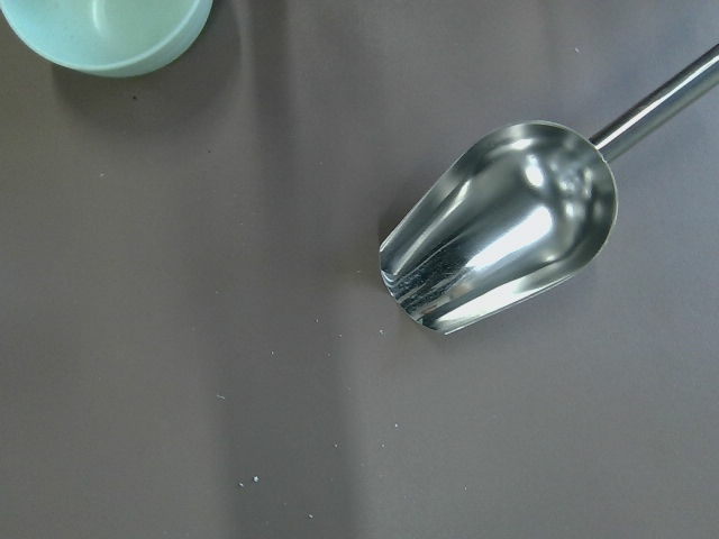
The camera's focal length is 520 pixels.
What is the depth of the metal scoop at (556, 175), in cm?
30.0
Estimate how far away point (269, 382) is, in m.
0.35
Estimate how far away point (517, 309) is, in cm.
34.1
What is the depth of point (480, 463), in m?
0.34
